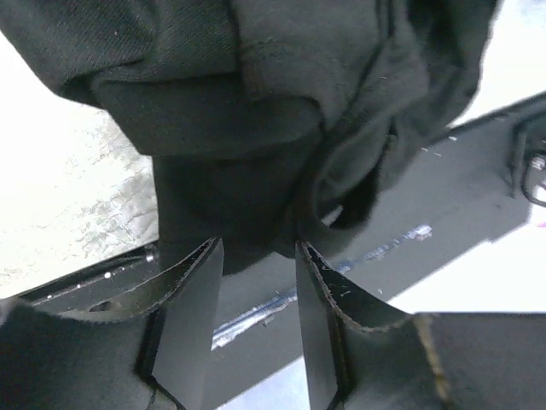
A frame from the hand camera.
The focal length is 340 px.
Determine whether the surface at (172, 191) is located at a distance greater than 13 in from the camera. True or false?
False.
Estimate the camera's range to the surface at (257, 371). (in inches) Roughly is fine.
That's 9 in.
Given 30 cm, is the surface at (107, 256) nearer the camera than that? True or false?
True.
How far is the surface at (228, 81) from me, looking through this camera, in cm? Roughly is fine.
Depth: 11 cm.
